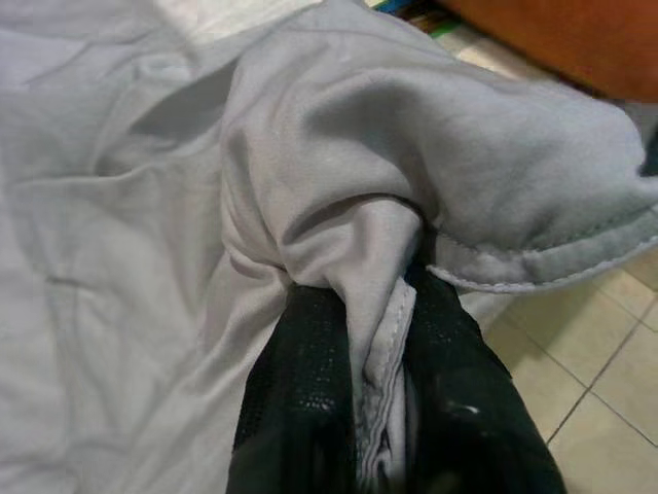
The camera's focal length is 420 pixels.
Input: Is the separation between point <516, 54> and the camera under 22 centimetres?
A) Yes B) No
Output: B
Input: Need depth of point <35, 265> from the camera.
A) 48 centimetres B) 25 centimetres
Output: B
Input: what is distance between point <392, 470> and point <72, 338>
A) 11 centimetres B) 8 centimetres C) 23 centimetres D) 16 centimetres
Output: C
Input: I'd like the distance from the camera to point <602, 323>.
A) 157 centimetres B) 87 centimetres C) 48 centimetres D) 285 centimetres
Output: B
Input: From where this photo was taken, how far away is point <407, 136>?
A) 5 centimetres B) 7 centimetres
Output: B
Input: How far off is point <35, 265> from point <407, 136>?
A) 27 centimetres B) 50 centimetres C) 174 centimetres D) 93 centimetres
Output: A
